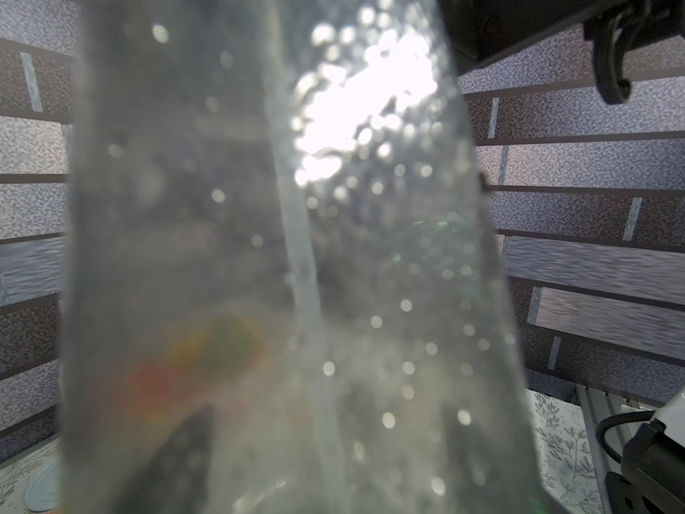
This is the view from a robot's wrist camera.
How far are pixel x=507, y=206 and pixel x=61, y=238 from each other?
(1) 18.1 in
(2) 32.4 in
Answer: (2) 32.4 in
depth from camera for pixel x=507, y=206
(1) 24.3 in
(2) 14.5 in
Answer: (1) 24.3 in
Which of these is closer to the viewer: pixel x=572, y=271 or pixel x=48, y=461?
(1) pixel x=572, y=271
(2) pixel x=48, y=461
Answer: (2) pixel x=48, y=461
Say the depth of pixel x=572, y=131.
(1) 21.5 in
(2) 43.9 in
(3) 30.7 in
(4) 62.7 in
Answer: (1) 21.5 in
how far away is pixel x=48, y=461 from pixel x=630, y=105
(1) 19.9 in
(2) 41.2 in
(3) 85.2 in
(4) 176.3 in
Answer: (2) 41.2 in
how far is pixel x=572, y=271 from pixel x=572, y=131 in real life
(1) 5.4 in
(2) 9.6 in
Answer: (2) 9.6 in
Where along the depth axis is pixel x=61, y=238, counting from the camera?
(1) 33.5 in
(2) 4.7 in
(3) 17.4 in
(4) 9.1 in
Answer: (3) 17.4 in
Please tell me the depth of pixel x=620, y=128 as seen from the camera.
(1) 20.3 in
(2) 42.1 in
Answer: (1) 20.3 in
